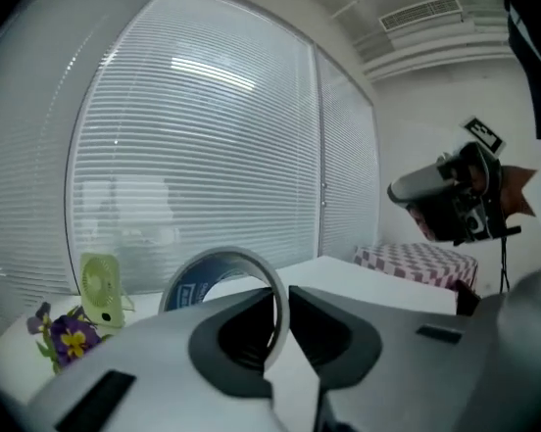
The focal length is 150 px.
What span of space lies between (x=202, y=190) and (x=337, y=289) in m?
0.56

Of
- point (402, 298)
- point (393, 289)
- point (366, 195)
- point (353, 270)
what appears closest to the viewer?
point (402, 298)

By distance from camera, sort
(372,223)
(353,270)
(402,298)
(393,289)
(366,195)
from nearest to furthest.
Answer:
1. (402,298)
2. (393,289)
3. (353,270)
4. (366,195)
5. (372,223)

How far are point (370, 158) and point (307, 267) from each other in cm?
127.1

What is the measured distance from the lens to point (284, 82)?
1.984ft

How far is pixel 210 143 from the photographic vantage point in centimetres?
45.8

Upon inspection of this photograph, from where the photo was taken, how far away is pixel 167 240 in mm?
406

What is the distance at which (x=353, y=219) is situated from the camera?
1.04 metres

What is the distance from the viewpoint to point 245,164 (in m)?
0.54

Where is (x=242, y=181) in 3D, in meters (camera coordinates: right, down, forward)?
(-0.105, -0.128, 0.541)

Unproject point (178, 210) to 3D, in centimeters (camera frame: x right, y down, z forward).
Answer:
(-28.5, -1.9, 42.3)

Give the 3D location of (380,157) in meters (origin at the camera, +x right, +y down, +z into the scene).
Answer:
(1.288, -0.702, 1.410)

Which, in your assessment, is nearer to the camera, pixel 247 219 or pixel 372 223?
pixel 247 219

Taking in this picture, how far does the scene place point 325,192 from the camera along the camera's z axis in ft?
2.70

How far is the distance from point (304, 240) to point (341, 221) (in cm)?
36.7

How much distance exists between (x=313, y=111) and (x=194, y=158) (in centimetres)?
70.9

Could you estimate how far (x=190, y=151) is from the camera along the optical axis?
1.397ft

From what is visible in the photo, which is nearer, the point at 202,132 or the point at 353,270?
the point at 202,132

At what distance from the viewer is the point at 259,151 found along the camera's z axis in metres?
0.57

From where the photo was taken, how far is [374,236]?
1383 mm

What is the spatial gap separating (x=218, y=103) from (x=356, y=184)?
106.0cm

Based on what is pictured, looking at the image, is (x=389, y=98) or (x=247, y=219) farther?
(x=389, y=98)

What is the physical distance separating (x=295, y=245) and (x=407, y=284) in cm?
51.4
